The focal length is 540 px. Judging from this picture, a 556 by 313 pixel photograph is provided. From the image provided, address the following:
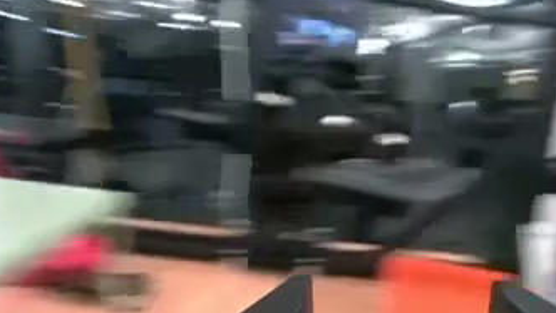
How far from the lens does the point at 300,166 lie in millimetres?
767

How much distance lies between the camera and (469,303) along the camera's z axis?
546mm

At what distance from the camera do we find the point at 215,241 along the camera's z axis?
73.6cm

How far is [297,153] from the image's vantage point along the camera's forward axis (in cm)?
76.2

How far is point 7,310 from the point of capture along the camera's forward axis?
1.825ft

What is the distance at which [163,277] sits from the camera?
64.8 cm

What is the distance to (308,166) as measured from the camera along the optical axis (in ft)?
2.52

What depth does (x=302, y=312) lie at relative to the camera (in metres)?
0.09
